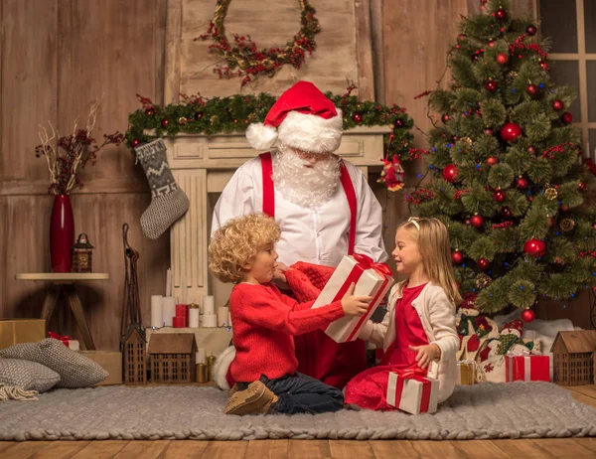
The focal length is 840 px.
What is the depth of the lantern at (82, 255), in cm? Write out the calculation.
Endpoints: (84, 233), (80, 272)
True size ≈ 24.9 cm
Apparent size = √((84 - 80)² + (272 - 233)²) = 39 px
Distance = focal length × true size / apparent size = 840 × 24.9 / 39 = 536.3 cm
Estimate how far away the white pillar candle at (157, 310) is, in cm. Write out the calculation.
Endpoints: (156, 295), (156, 328)
True size ≈ 20.5 cm
Apparent size = 328 - 295 = 33 px
Distance = focal length × true size / apparent size = 840 × 20.5 / 33 = 521.8 cm
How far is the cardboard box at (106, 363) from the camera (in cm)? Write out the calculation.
Endpoints: (81, 353), (121, 353)
True size ≈ 22.1 cm
Apparent size = 121 - 81 = 40 px
Distance = focal length × true size / apparent size = 840 × 22.1 / 40 = 464.1 cm
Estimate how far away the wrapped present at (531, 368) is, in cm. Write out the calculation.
Endpoints: (505, 367), (552, 367)
True size ≈ 23.9 cm
Apparent size = 552 - 505 = 47 px
Distance = focal length × true size / apparent size = 840 × 23.9 / 47 = 427.1 cm
